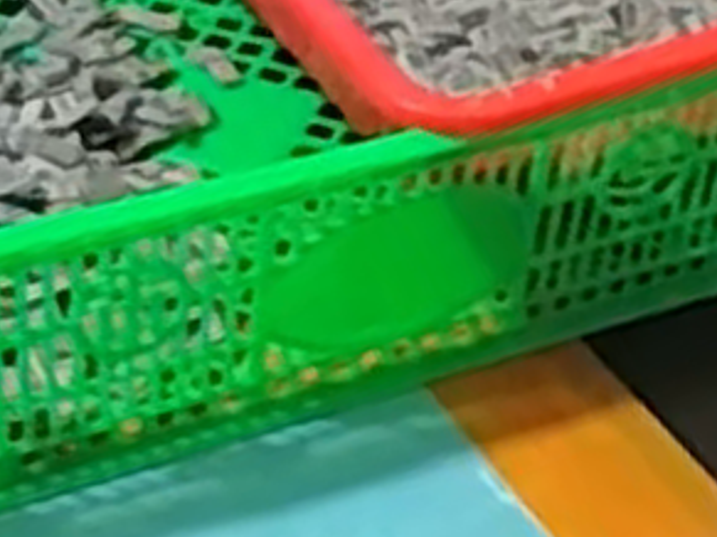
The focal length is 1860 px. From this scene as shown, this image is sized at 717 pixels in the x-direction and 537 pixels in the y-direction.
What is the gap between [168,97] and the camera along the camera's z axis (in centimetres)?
66.9

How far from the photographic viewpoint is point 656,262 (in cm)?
62.2

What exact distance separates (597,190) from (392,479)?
11.2 centimetres

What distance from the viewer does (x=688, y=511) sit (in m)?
0.55

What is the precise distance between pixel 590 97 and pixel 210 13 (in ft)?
0.77

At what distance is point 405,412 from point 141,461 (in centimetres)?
8.3

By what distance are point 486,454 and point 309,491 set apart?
0.183 ft

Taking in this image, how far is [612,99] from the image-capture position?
0.54m

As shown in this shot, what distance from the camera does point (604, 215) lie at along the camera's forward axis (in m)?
0.59

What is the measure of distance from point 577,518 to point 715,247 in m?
0.13

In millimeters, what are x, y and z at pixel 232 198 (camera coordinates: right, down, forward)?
(-34, -19, 502)

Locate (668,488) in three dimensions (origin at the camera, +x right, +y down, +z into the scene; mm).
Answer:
(92, 65, 561)

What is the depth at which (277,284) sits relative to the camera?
21.59 inches

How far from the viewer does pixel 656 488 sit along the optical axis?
561 millimetres

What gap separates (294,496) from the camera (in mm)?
547

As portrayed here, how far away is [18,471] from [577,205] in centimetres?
19.0

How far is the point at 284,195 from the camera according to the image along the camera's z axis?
0.51 metres

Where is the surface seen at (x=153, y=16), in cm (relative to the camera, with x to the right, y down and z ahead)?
(-7.9, -9.8, 71.6)
